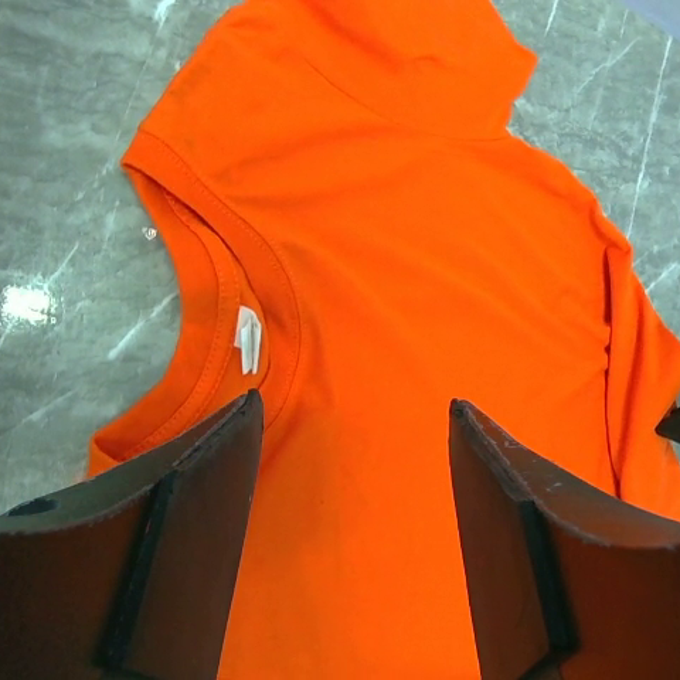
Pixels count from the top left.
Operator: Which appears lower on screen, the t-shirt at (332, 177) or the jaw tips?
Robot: The jaw tips
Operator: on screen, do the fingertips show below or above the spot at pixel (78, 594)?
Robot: Above
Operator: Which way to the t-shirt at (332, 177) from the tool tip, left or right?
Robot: Left
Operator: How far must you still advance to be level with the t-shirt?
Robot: 20.7 cm
